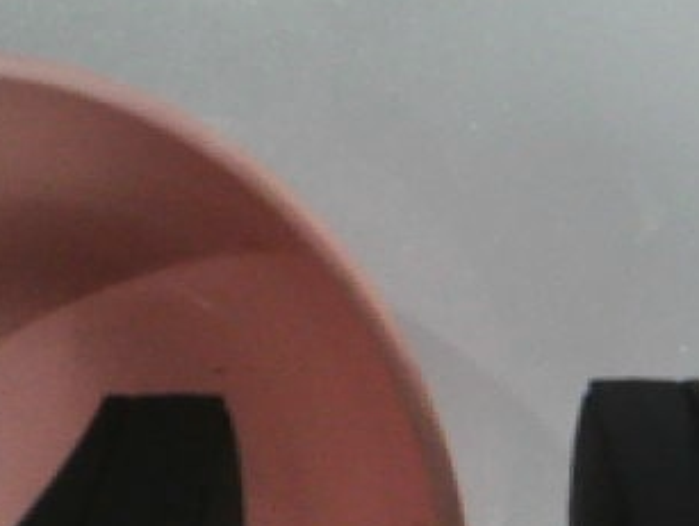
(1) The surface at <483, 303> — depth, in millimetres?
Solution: approx. 190 mm
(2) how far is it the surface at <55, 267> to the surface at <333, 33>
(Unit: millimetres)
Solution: approx. 59 mm
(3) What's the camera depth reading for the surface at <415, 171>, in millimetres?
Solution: approx. 189 mm
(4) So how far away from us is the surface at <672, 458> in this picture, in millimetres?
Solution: approx. 98 mm
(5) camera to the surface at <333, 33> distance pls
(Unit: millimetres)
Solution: approx. 186 mm
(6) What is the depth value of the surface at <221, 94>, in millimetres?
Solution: approx. 188 mm
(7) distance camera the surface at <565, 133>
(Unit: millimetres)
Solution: approx. 186 mm
